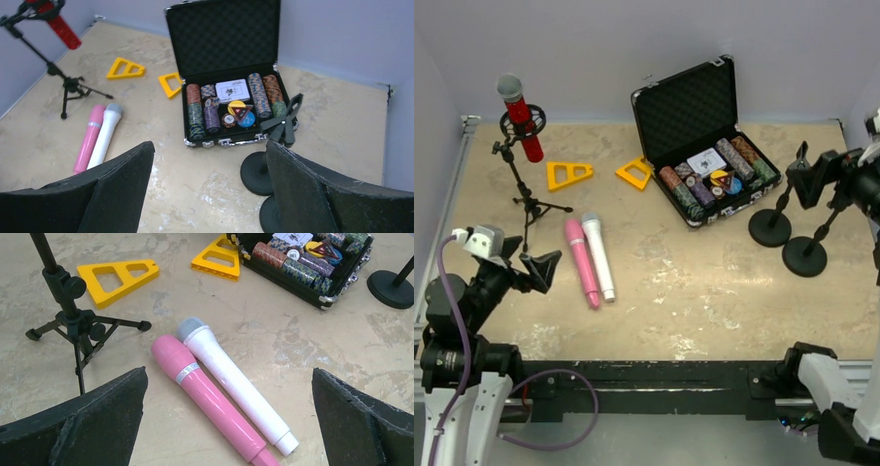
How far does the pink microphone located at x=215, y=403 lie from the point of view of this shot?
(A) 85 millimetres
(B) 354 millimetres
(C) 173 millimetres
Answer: (B) 354 millimetres
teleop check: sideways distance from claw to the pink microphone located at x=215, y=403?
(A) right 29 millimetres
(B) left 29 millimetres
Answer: (B) left 29 millimetres
